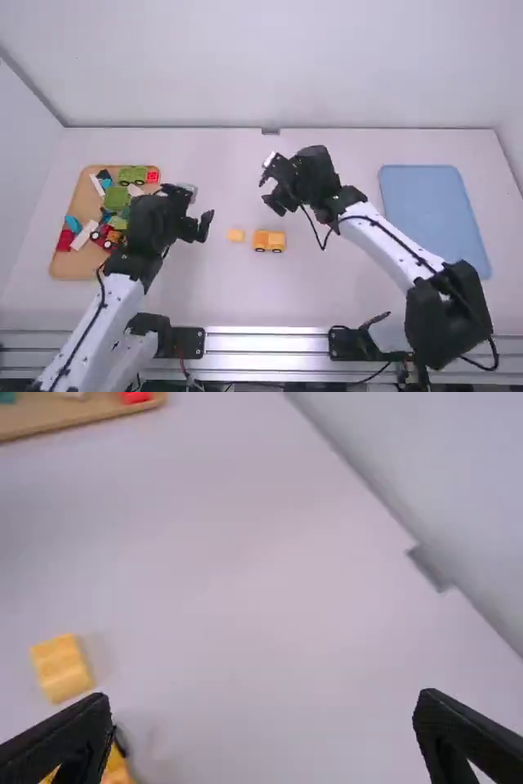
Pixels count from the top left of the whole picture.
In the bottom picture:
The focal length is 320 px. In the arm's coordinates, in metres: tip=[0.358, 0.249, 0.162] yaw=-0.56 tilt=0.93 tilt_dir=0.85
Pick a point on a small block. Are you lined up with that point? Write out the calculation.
Small block: pixel (62, 669)
Going straight down, the gripper lands at: (214, 736)
Offset right in the picture ≈ -0.122 m
Offset up in the picture ≈ 0.046 m
Picture right, in the arm's axes = (cos(yaw), sin(yaw)) = (cos(-0.56), sin(-0.56)) = (0.847, -0.531)
Picture up, in the arm's axes = (-sin(yaw), cos(yaw)) = (0.531, 0.847)
Move = offset right × picture right + offset up × picture up = -0.122 × (0.847, -0.531) + 0.046 × (0.531, 0.847) = (-0.079, 0.104) m
New position = tip + move = (0.358, 0.249) + (-0.079, 0.104) = (0.279, 0.353) m
Length of the move = √((-0.079)² + 0.104²) = 0.131 m
Lined up (within 0.02 m)? 0.131 ≥ 0.02, so no
